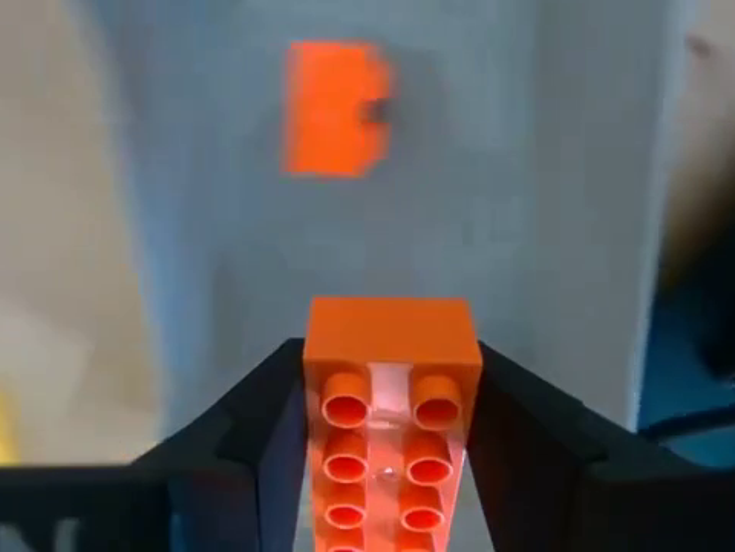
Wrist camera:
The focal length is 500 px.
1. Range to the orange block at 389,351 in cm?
8.5
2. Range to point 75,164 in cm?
19.1
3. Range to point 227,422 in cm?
6.5
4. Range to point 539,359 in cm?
20.0
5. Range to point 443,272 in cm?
19.1
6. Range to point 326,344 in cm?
8.6
